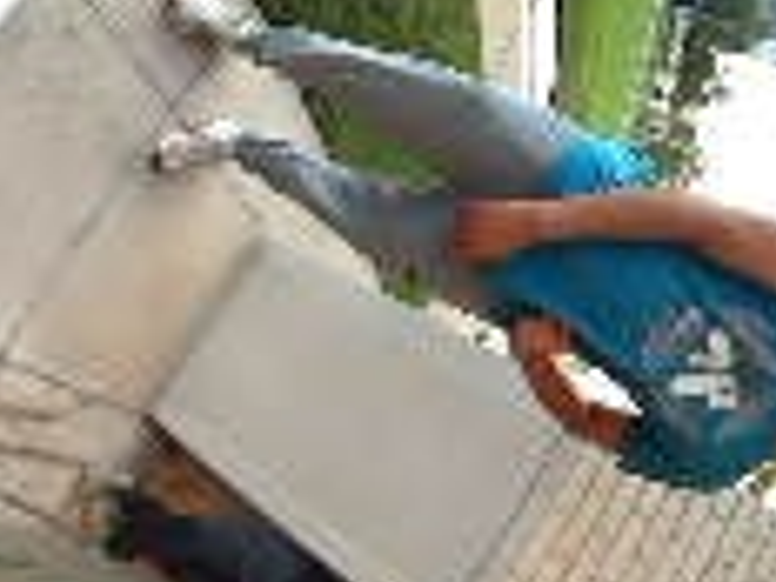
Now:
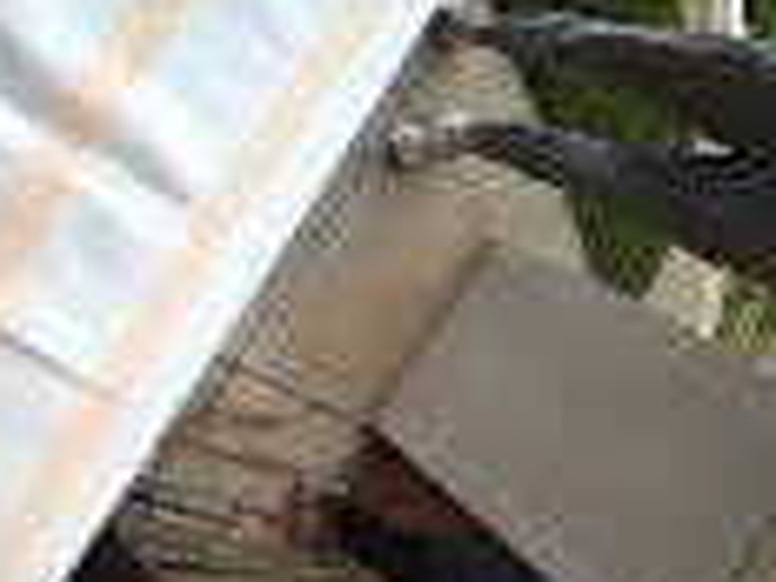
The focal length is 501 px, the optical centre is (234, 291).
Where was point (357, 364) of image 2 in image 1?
[132, 359]
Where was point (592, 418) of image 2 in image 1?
[350, 406]
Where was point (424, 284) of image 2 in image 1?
[197, 282]
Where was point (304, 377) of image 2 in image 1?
[77, 371]
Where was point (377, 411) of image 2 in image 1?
[155, 403]
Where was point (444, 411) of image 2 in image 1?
[219, 404]
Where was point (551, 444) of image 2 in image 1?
[314, 431]
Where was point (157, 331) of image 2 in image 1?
out of view
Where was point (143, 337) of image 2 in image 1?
out of view
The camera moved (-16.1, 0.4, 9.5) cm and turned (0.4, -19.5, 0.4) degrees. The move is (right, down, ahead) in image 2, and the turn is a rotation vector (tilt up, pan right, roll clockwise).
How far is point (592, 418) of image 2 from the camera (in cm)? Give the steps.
Match in image 1: (350, 406)
Lens distortion: too large to triangulate
Depth ≈ 119.0 cm
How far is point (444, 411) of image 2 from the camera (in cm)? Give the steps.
Match in image 1: (219, 404)
Lens distortion: too large to triangulate
Depth ≈ 151.9 cm
